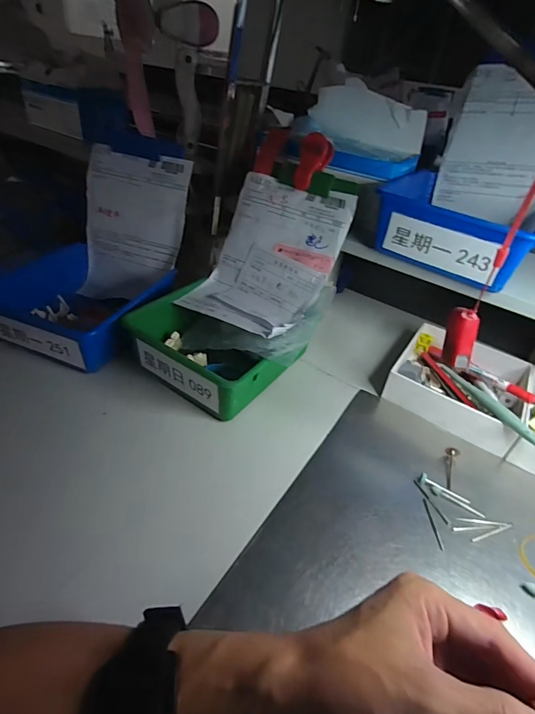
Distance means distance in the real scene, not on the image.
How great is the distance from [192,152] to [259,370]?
413 mm

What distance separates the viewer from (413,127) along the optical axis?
467 mm

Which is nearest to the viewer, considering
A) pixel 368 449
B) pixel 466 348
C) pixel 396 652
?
pixel 396 652

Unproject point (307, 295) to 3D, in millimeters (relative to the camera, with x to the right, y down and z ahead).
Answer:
(44, -70, 432)

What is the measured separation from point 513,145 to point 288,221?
0.912ft

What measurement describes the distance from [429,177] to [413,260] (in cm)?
16.5

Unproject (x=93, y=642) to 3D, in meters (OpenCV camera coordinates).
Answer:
(-0.087, 0.142, 0.207)

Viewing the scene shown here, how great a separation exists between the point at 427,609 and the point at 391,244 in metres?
0.33

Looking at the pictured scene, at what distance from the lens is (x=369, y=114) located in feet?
1.55

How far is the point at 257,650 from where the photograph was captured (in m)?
0.20

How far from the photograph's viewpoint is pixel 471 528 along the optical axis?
0.34m

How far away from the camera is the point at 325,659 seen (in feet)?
0.62

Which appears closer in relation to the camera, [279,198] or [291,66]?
[279,198]

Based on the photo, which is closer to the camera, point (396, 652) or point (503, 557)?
point (396, 652)

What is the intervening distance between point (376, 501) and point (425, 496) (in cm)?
4.6

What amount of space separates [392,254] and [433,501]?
0.805ft

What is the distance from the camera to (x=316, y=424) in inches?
16.49

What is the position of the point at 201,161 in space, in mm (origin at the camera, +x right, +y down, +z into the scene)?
(-105, -315, 611)

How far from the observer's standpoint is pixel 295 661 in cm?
19.0

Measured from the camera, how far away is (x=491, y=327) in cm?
58.7

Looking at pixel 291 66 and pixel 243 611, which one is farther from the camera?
pixel 291 66

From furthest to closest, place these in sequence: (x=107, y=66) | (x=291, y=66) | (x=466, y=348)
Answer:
1. (x=291, y=66)
2. (x=107, y=66)
3. (x=466, y=348)

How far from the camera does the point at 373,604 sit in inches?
8.20
